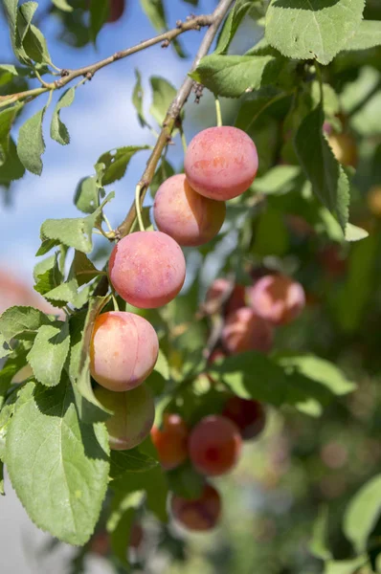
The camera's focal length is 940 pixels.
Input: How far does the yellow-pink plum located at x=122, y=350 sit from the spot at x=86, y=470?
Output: About 0.045 metres
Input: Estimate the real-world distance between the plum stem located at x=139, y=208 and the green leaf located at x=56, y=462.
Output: About 0.107 metres
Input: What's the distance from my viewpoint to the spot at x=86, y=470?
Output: About 0.341 metres
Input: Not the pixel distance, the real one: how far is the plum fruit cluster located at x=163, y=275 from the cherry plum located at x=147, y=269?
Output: About 0.008 metres
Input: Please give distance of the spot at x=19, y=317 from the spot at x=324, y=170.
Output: About 0.153 metres
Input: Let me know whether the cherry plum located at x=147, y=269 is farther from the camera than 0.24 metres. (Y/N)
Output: Y
